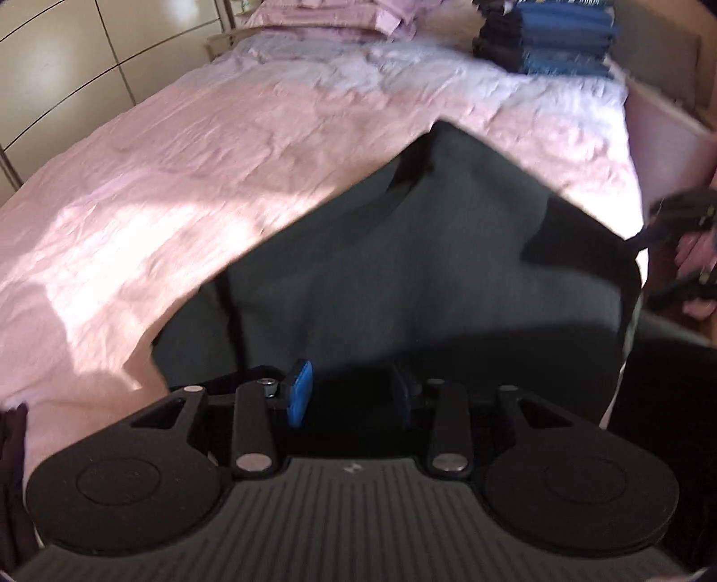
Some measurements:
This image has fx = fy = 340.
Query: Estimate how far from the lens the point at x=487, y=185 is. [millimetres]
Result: 242 millimetres.
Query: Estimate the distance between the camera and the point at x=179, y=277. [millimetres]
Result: 324 millimetres.
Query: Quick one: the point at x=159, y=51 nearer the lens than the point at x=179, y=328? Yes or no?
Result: No.
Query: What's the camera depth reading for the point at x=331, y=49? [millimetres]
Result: 864 millimetres.
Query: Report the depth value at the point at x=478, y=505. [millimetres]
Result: 48 millimetres.
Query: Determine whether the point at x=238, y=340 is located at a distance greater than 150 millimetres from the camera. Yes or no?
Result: Yes.
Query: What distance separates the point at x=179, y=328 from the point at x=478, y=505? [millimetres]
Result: 211 millimetres.
